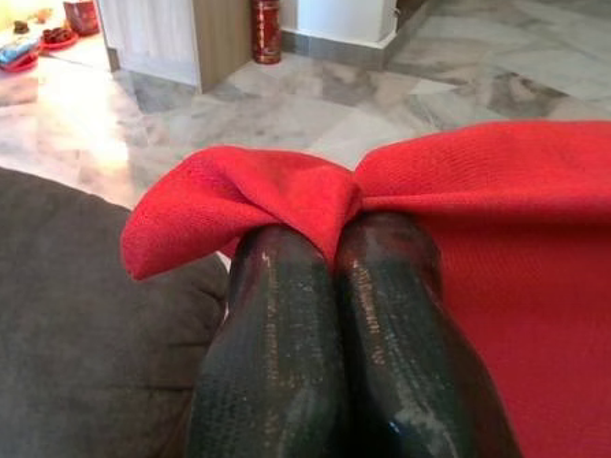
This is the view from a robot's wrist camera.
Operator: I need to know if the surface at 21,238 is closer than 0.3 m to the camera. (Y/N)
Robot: N
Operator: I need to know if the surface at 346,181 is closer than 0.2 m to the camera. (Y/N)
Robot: Y
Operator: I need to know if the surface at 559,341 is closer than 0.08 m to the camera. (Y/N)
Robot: N
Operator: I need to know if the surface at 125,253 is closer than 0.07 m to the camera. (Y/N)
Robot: N
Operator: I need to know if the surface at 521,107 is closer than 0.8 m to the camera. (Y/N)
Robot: N
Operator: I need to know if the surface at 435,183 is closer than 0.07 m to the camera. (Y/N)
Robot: N
